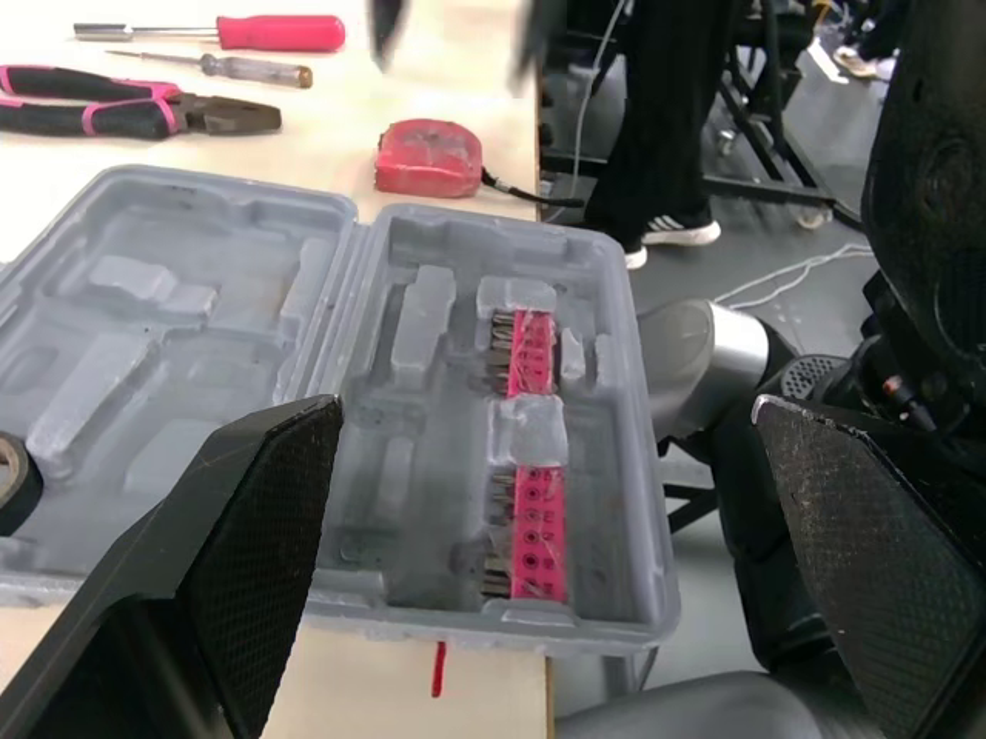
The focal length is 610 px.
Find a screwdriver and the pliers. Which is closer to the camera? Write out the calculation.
Screwdriver: pixel (262, 31), depth ≈ 42.4 cm
Pliers: pixel (131, 108), depth ≈ 32.8 cm
Comparison: 32.8 < 42.4
Closer to the camera: pliers
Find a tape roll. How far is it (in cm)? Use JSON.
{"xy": [22, 485], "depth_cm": 18.0}
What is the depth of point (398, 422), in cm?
22.2
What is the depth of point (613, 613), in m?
0.190
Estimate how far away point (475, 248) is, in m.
0.298
